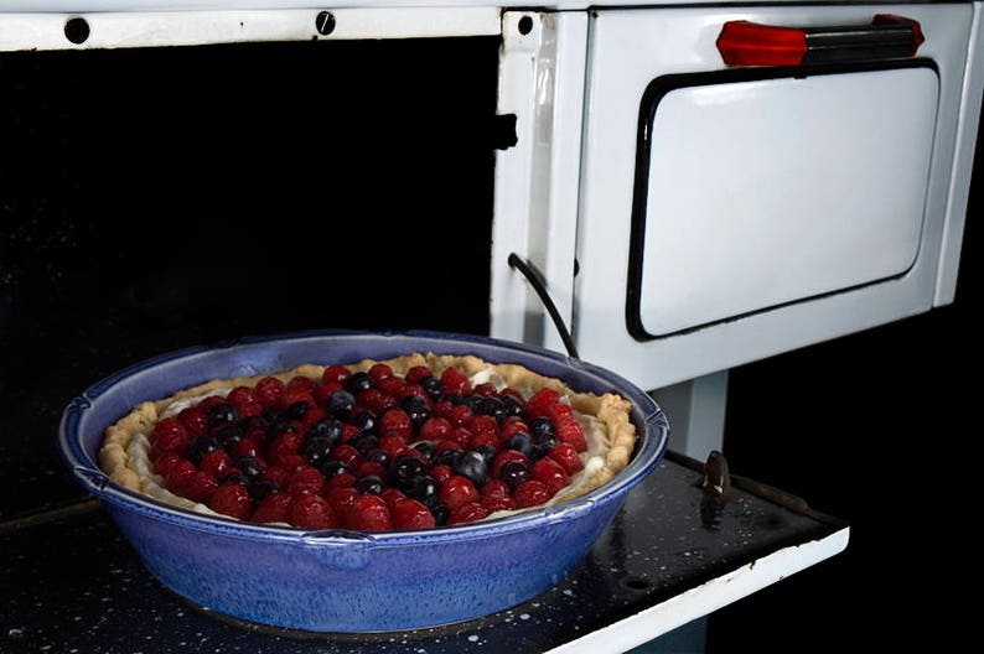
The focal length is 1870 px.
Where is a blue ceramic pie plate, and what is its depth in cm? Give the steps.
Pixel: (351, 559)
Edge pixels: (78, 479), (609, 519)
Size in the image = sqrt((609 - 78)^2 + (519 - 479)^2) = 533 px
Physical size ≈ 22.6 cm
Depth = focal length * physical size / size in the image = 1870 * 22.6 / 533 = 79.3 cm
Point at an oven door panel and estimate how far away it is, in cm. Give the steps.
Pixel: (773, 190)
Edge pixels: (630, 259), (935, 113)
Size in the image = sqrt((935 - 630)^2 + (259 - 113)^2) = 338 px
Physical size ≈ 19.4 cm
Depth = focal length * physical size / size in the image = 1870 * 19.4 / 338 = 107.3 cm
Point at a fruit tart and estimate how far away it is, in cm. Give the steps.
Pixel: (374, 445)
Edge pixels: (99, 452), (635, 437)
Size in the image = sqrt((635 - 99)^2 + (452 - 437)^2) = 536 px
Physical size ≈ 24.7 cm
Depth = focal length * physical size / size in the image = 1870 * 24.7 / 536 = 86.2 cm
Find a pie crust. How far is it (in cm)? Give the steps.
Pixel: (519, 378)
Edge pixels: (107, 430), (627, 415)
Size in the image = sqrt((627 - 107)^2 + (430 - 415)^2) = 520 px
Physical size ≈ 24.6 cm
Depth = focal length * physical size / size in the image = 1870 * 24.6 / 520 = 88.5 cm
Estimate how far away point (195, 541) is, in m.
0.78
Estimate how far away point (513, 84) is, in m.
0.94
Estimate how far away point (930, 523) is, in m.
1.38
